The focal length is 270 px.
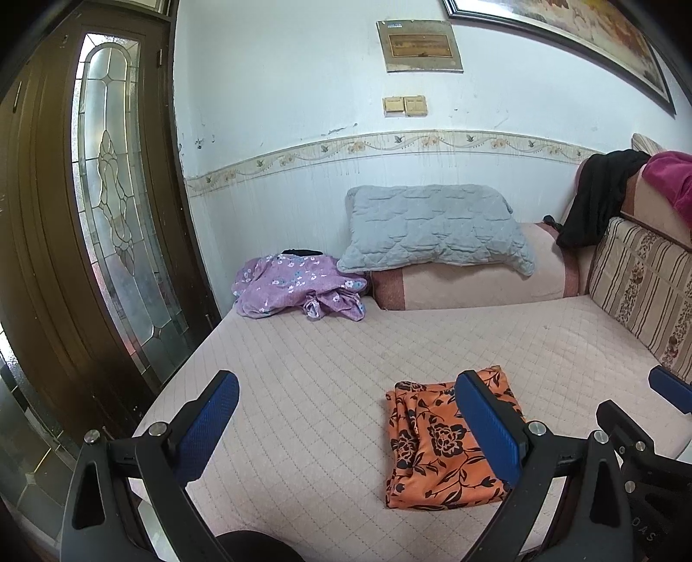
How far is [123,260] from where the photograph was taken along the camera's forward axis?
72.7 centimetres

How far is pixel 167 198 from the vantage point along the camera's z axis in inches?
36.44

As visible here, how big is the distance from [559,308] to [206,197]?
157.6 centimetres

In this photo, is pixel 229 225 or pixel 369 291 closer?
pixel 369 291

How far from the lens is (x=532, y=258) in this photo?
0.723 metres

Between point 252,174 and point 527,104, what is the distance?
1.288 metres

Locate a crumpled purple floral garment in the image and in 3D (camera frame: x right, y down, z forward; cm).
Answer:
[298, 287], at (-14.5, -2.5, 80.6)

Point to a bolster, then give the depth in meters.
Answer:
[472, 285], 0.793 meters

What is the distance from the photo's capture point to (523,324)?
25.82 inches

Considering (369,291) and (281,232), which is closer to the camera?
(369,291)

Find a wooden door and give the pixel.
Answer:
[65, 215]

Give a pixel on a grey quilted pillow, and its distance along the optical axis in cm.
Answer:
(433, 229), 75.5 cm

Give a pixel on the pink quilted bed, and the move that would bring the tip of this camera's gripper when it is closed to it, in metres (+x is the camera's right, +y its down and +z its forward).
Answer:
(302, 367), offset (-0.105, 0.140, 0.496)

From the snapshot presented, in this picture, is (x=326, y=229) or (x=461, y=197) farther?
(x=326, y=229)

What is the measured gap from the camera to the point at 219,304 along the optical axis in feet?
4.225

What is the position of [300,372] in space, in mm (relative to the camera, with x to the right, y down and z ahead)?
(-109, 184, 610)

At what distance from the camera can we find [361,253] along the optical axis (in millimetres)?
793

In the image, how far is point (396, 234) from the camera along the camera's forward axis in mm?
774

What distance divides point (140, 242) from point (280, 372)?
78.6cm

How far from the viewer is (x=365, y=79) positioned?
81.0cm

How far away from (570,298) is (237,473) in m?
1.124

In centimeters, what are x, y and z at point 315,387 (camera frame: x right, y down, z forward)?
(-6.7, 20.3, 56.1)
